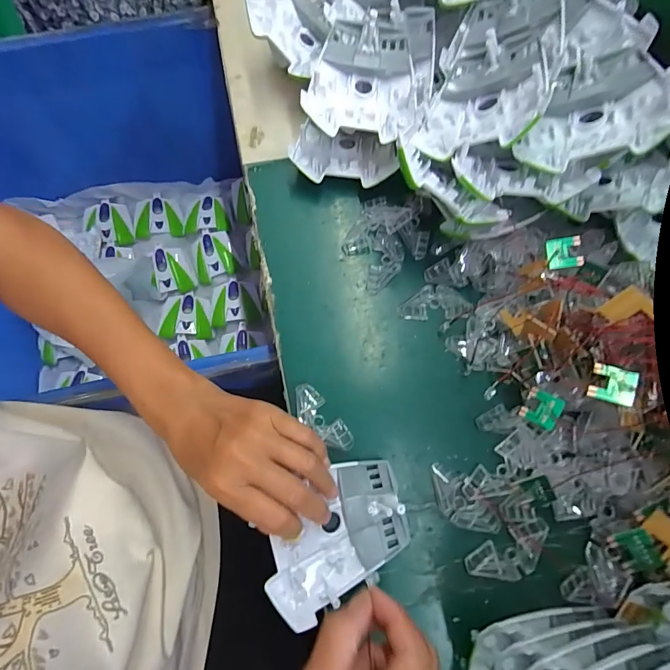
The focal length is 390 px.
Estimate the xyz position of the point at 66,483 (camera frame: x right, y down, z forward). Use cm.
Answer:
(-20.9, 11.6, 30.1)

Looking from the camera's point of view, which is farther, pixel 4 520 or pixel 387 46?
pixel 387 46

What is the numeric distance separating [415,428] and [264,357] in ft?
0.546

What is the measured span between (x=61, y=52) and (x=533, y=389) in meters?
0.701

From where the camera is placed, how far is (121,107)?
61.0 centimetres

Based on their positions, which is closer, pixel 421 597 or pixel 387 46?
pixel 421 597

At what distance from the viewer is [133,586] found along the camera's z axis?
11.76 inches

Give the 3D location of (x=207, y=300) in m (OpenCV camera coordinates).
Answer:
(-0.250, -0.068, 0.756)

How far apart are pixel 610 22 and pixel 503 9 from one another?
3.32 inches

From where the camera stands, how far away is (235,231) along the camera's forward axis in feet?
2.516

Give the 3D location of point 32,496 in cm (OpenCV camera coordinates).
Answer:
(-19.1, 10.2, 24.5)

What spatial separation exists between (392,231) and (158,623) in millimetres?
394

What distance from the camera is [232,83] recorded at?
41.8 cm

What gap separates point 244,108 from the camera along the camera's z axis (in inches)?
15.95

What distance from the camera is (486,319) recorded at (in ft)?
1.098

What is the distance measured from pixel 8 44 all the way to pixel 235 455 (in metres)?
0.624

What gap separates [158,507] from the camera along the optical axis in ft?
1.180

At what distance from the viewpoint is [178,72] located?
1.863 ft

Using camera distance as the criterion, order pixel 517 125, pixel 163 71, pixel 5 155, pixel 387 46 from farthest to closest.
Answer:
pixel 5 155
pixel 163 71
pixel 387 46
pixel 517 125

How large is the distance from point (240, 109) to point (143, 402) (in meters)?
0.313

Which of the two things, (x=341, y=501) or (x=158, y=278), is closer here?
(x=341, y=501)

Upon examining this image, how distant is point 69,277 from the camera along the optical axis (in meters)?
0.301

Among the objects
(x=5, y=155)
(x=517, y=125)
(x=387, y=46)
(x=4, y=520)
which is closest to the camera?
(x=4, y=520)
